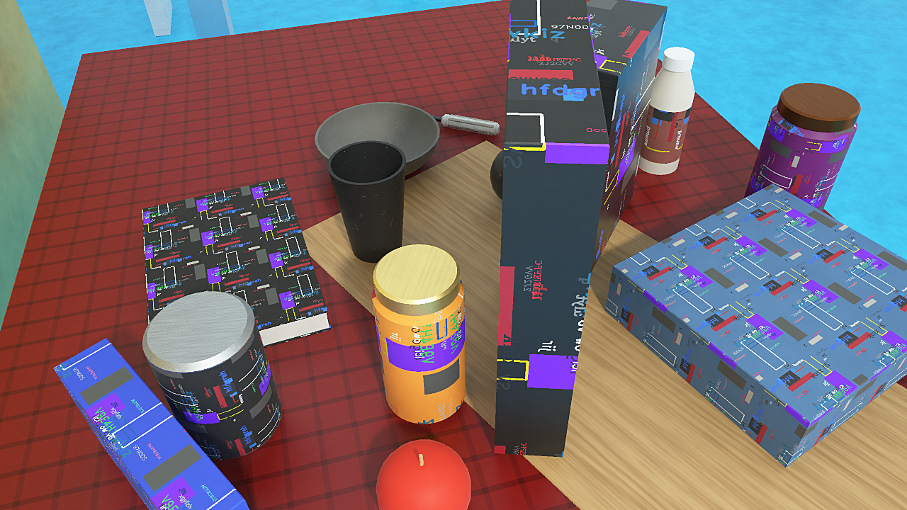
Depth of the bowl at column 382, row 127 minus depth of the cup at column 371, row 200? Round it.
The bowl at column 382, row 127 is farther by 22 centimeters.

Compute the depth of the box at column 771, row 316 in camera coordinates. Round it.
I'd estimate 54 centimeters.

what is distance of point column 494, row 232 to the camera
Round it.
Close to 71 centimeters.

